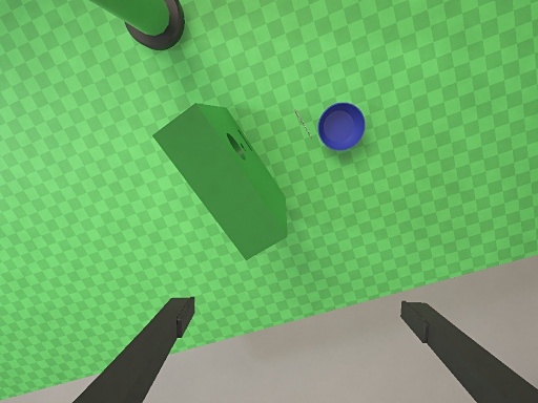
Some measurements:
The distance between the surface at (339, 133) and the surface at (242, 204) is 0.239 m.
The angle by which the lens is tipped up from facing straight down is 18°.
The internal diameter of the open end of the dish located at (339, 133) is 0.072 m.
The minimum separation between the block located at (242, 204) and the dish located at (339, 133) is 0.105 m.
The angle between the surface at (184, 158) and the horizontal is 0°.
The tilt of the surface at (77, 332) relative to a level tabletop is 0°.
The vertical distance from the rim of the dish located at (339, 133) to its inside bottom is 0.023 m.
